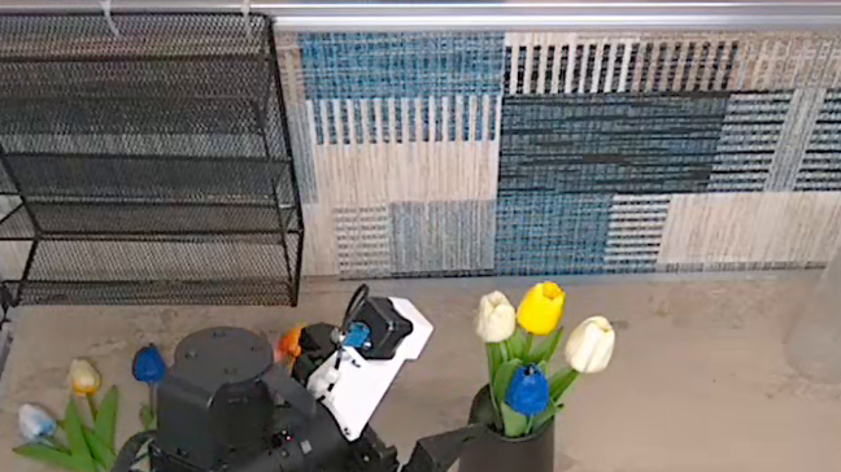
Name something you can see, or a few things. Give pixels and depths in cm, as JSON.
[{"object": "yellow tulip", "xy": [541, 307], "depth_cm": 78.9}, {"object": "cream white tulip", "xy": [591, 346], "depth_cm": 76.0}, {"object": "black wire mesh shelf", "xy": [104, 157], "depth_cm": 112.8}]
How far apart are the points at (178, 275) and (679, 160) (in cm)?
63.4
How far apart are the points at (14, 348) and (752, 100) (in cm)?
90.7
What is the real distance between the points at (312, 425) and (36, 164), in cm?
67.1
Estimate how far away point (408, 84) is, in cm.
107.4
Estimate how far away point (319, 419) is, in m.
0.645
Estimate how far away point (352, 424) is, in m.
0.646
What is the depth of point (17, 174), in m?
1.109
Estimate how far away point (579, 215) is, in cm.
122.1
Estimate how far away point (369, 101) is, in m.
1.087
